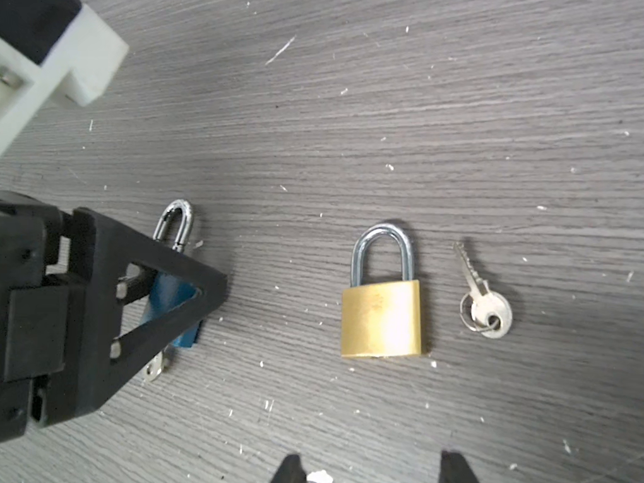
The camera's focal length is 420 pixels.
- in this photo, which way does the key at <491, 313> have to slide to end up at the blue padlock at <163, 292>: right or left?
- Left.
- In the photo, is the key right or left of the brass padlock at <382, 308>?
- Right.
